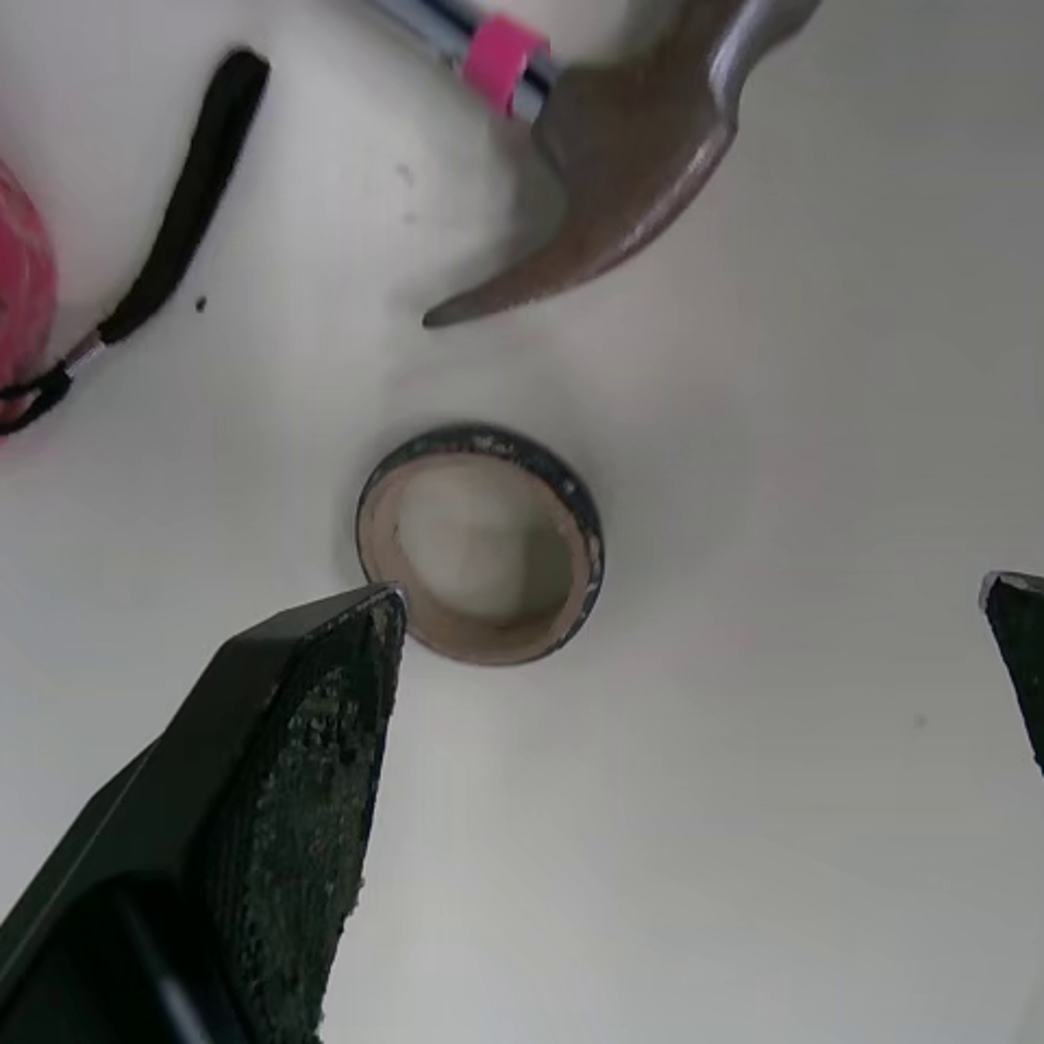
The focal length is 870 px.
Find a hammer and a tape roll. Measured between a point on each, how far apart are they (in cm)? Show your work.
Hammer: pixel (634, 131), depth ≈ 11.3 cm
Tape roll: pixel (479, 640), depth ≈ 14.9 cm
Difference across the image ≈ 7.6 cm
Depth difference = 14.9 − 11.3 = 3.6 cm
Total distance = √(difference across the image² + depth difference²) = √(7.6² + 3.6²) = 8.4 cm
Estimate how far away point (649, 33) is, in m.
0.119
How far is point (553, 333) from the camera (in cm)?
13.6
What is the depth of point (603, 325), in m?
0.135
